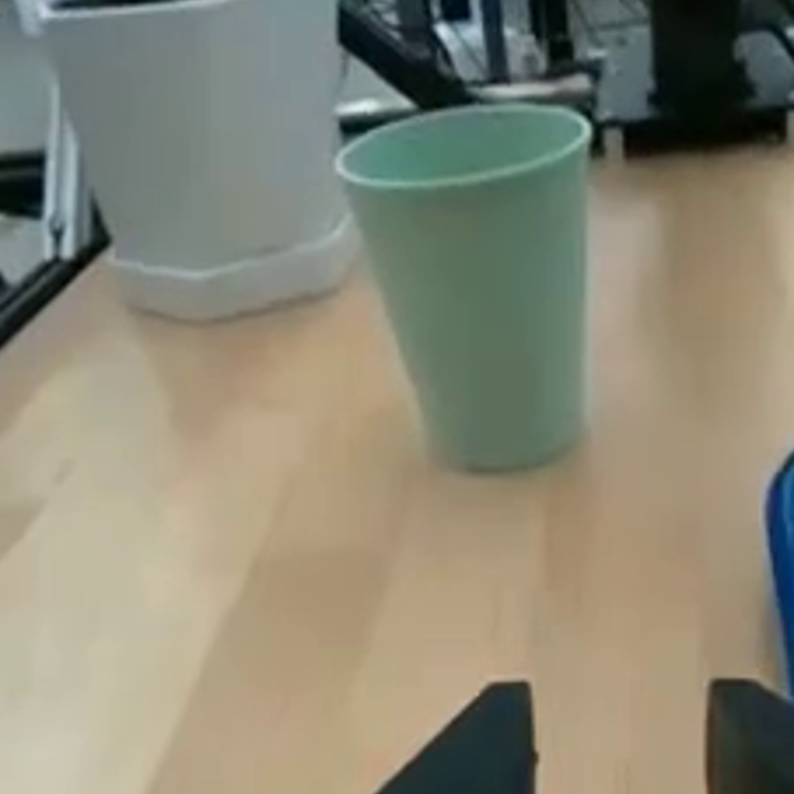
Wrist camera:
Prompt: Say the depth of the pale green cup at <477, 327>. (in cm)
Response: about 35.6 centimetres

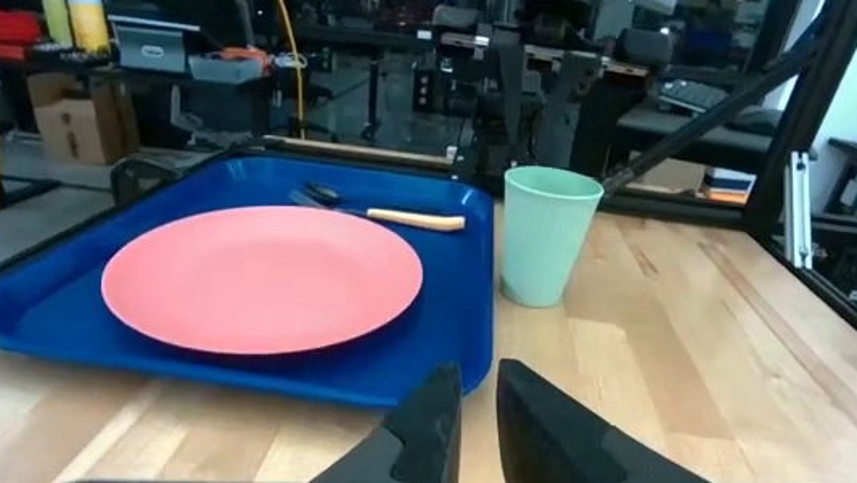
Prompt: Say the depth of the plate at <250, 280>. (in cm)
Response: about 45.2 centimetres

